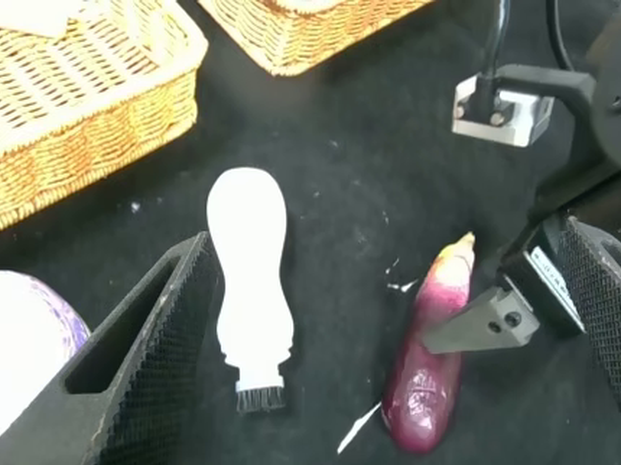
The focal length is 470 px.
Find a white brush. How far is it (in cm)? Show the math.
Pixel: (247, 214)
Edges: (242, 167), (263, 409)
Size in the image = √((263 - 242)² + (409 - 167)²) = 243 px
Real size ≈ 14.9 cm
Depth = focal length · real size / size in the image = 470 · 14.9 / 243 = 28.8 cm
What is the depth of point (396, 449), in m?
0.28
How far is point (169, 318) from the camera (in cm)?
9.1
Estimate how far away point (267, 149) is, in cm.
34.2
